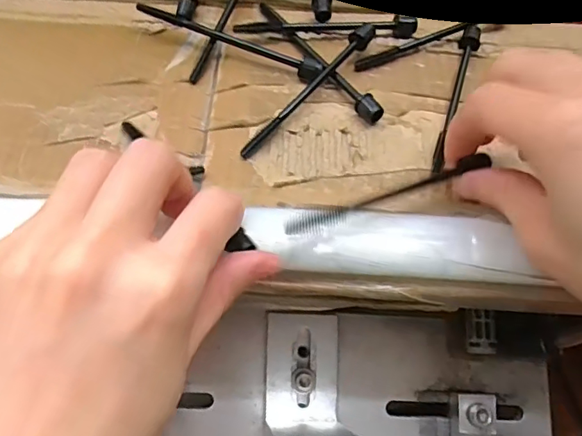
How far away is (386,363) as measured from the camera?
0.922 feet

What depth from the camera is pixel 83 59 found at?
0.853 feet

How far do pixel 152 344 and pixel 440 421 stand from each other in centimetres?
20.1

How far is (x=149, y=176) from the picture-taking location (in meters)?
0.15

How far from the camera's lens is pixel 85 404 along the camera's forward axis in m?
0.12

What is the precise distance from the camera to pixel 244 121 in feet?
0.81

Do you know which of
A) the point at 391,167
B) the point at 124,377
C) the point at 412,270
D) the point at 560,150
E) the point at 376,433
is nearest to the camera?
the point at 124,377

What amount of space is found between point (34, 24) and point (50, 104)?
0.197ft

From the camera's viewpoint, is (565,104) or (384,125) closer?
(565,104)

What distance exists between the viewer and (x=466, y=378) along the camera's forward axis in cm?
28.1

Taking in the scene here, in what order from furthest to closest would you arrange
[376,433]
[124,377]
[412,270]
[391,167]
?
[376,433] > [391,167] > [412,270] > [124,377]

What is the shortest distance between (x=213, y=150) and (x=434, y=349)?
161 millimetres

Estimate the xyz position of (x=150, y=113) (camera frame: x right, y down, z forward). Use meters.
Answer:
(-0.067, -0.050, 0.246)

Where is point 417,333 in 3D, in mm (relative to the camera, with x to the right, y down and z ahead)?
(70, 64, 285)

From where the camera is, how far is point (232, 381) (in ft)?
0.89

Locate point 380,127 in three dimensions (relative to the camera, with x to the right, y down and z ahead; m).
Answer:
(0.044, -0.044, 0.251)

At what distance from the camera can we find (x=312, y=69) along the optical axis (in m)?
0.26

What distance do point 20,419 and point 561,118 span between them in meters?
0.17

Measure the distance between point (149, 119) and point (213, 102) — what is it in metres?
0.03

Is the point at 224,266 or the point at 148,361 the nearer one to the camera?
the point at 148,361

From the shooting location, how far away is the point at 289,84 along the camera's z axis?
0.862 ft

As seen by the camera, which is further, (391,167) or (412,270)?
(391,167)

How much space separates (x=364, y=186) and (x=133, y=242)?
0.12m
